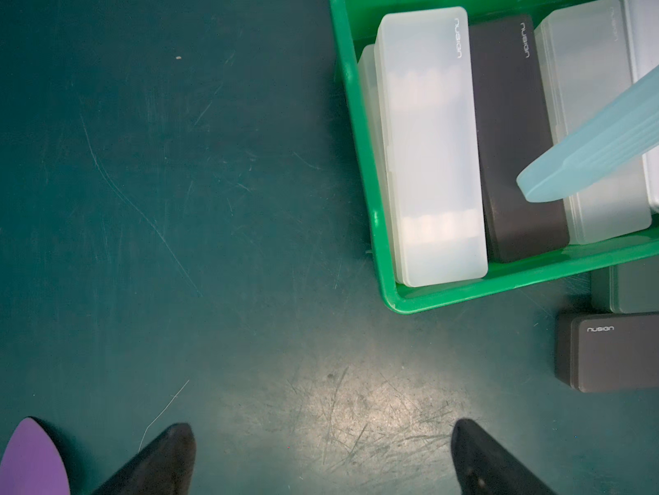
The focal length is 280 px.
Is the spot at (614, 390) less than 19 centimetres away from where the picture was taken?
No
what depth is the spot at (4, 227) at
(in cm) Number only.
24.9
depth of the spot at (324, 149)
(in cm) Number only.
26.7
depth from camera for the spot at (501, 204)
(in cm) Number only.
24.8
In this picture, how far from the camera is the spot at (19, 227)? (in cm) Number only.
25.0
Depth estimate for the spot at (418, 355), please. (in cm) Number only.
28.0
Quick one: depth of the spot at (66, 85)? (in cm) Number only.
25.0
